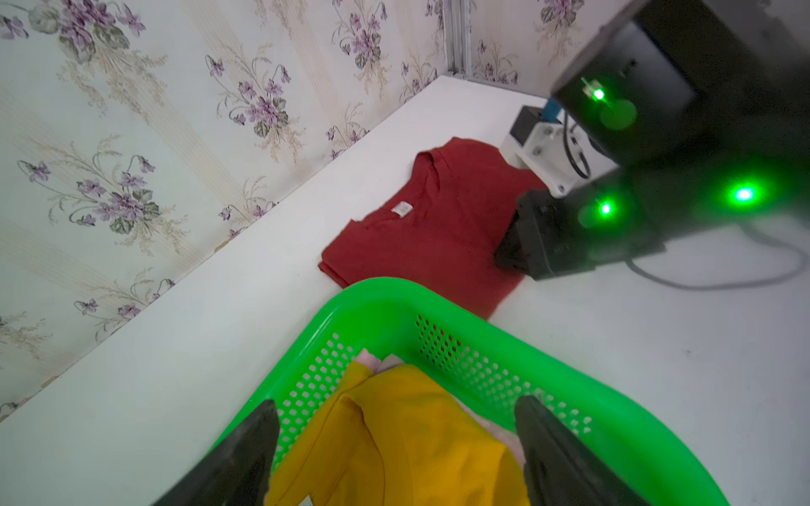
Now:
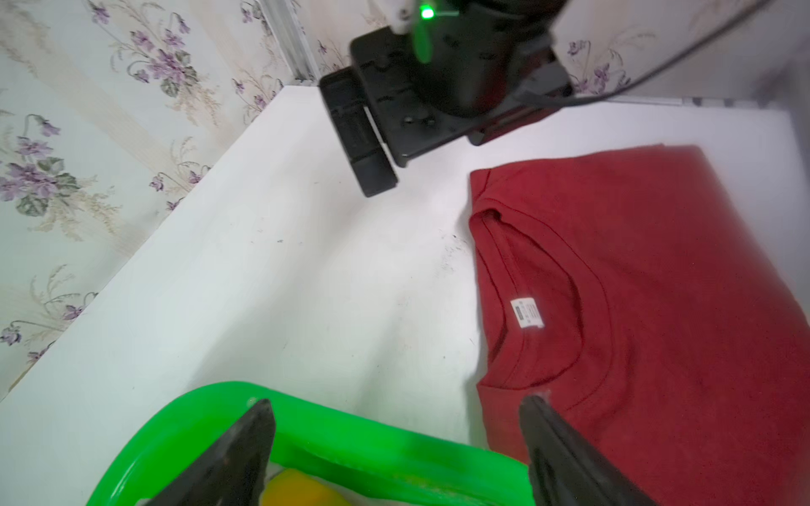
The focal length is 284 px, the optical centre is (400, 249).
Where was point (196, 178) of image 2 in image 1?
[355, 138]
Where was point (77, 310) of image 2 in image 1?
[261, 211]
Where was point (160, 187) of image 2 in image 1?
[331, 137]
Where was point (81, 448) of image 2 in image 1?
[260, 301]
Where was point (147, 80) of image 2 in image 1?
[349, 52]
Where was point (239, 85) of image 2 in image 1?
[406, 68]
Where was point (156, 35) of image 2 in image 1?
[365, 18]
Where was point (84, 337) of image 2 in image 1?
[267, 230]
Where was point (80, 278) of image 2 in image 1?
[269, 189]
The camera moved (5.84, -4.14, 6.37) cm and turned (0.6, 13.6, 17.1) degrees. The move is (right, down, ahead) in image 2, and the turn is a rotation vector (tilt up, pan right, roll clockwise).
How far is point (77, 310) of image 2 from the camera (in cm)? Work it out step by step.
Same point in image 1: (261, 211)
Lens distortion: small
With the camera's turn undone = (261, 211) rotated by (-0.6, -13.6, -17.1) degrees = (160, 269)
Shift in x = 160 - 77 = 83 px
Pixels from centre = 160 - 400 = -240 px
Depth = (focal length * move right - pixels from centre * move ahead) / shift = (284 * 5.84 - (-240) * 6.37) / 83 = (1658.56 - (-1528.8)) / 83 = 3187.36 / 83 = 38.4 cm
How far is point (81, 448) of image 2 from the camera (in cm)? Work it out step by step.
Same point in image 1: (260, 301)
Lens distortion: small, but non-square pixels can throw off triangulation
Estimated depth ≈ 26.9 cm
